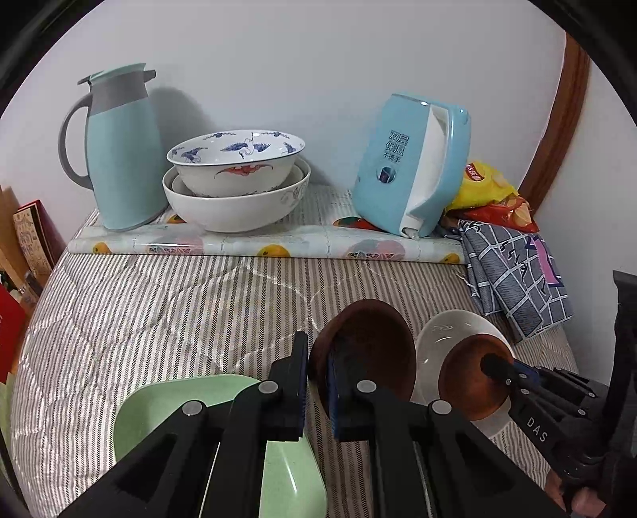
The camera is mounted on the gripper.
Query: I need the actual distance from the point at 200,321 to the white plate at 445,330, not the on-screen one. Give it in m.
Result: approx 0.235 m
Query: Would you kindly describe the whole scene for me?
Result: Kitchenware is arranged on a striped, quilted fabric surface in front of a pale wall. Stacked bowls and two blue pouring vessels stand at the back, with colourful packets and a patterned folded cloth to the right. Black robot grippers reach in from the front, near brown bowls and a green dish.
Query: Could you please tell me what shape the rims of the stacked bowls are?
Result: Round
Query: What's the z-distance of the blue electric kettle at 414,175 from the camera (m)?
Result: Depth: 0.271 m.
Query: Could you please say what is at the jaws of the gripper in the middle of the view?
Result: A dark brown bowl is at the jaws of the middle gripper.
